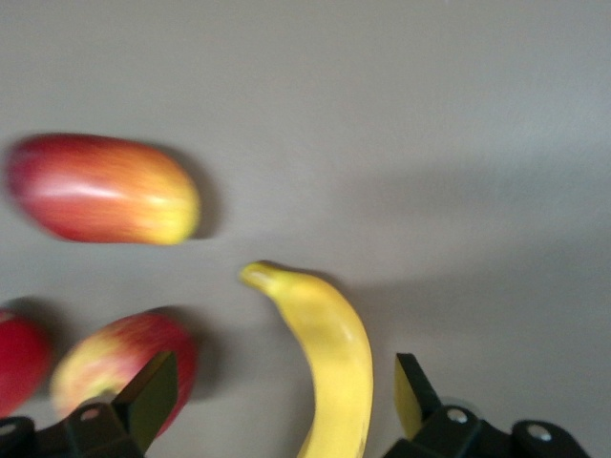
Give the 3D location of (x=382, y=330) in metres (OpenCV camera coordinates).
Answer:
(0.050, 0.066, 0.252)

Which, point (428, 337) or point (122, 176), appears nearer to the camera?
point (122, 176)

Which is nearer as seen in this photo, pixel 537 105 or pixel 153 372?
pixel 153 372

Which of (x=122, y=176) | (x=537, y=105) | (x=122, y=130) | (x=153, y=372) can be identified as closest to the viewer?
(x=153, y=372)

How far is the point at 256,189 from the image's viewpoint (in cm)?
25.0

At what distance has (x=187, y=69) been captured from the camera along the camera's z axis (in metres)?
0.246

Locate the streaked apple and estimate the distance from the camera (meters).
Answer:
(110, 366), 0.206 meters

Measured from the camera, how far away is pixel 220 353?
0.265 meters

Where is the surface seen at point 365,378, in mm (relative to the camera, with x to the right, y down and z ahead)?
(33, 85, 216)

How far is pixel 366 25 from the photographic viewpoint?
0.233m

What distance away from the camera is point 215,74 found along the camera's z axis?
24.5cm

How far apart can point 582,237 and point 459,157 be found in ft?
0.303

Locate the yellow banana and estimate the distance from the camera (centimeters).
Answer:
(334, 366), 21.3 centimeters

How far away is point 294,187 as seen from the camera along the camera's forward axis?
0.813 ft

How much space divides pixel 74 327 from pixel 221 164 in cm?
16.6

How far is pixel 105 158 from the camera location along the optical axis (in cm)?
20.8

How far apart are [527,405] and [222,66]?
1.000 ft

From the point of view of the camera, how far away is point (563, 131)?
0.227 m

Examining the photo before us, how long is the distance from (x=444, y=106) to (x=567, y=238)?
115mm
